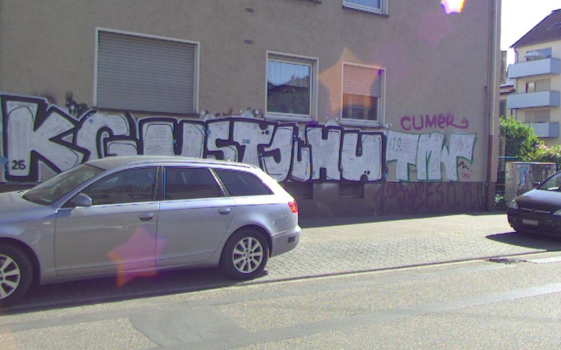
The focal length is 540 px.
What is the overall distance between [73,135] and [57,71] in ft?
3.77

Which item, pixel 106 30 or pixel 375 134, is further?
pixel 375 134

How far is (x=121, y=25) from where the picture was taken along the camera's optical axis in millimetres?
10185

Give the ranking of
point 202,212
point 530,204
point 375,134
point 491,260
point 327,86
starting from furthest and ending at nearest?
point 375,134, point 327,86, point 530,204, point 491,260, point 202,212

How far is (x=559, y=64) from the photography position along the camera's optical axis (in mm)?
48148

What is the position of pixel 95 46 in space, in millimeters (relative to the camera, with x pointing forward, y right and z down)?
(10000, -3489, -2334)

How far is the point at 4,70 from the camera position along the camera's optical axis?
9.16 meters

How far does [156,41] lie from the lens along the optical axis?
35.0 ft

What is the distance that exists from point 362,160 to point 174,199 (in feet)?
25.7

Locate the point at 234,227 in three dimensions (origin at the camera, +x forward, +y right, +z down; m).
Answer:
(6.75, -0.57, 0.63)

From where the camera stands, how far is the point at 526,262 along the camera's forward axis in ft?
26.8

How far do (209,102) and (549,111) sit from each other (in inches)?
1810

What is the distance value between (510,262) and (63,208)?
6.36 m

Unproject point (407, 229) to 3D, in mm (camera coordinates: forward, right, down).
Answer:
(11072, 2580, 1068)

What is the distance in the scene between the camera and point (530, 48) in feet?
159

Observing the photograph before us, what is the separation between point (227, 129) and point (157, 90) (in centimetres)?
173

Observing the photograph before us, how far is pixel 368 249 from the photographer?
346 inches

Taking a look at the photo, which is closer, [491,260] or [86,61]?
[491,260]

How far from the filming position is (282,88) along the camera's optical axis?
14530 mm

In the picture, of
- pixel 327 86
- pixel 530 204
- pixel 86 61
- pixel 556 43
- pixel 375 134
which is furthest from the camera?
pixel 556 43

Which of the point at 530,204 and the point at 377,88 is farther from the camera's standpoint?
the point at 377,88

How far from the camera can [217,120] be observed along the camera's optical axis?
11.3 metres

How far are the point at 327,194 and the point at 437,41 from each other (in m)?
5.33
